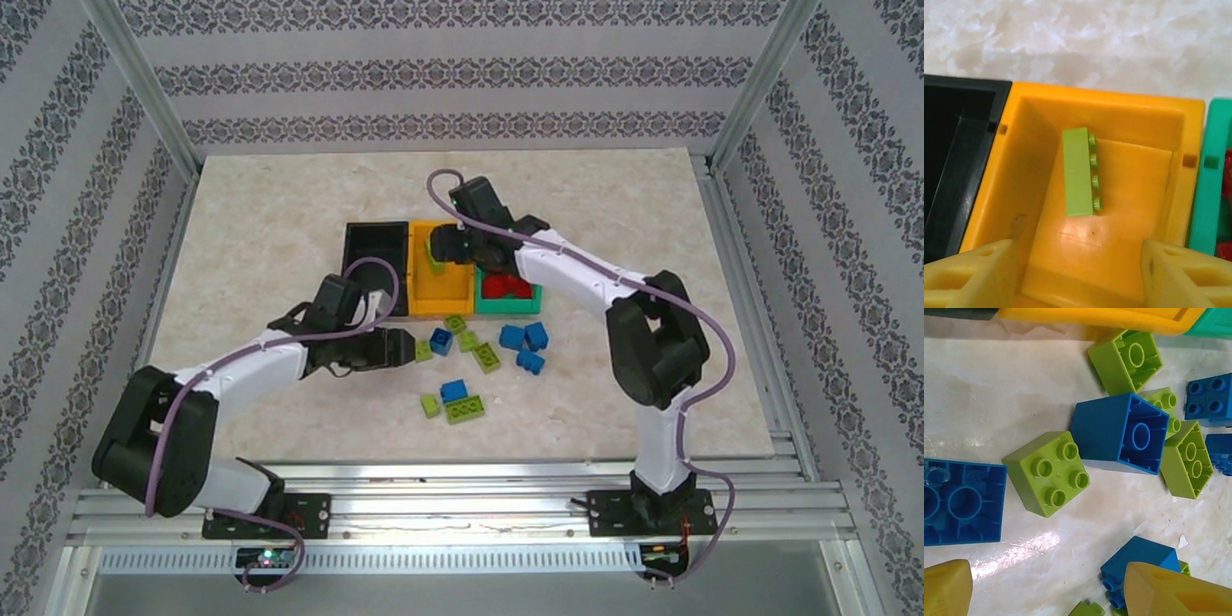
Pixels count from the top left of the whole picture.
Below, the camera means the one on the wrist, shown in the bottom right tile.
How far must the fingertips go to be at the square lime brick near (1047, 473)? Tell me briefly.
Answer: Measured at the fingertips, my distance to the square lime brick near (1047, 473) is 4.7 centimeters.
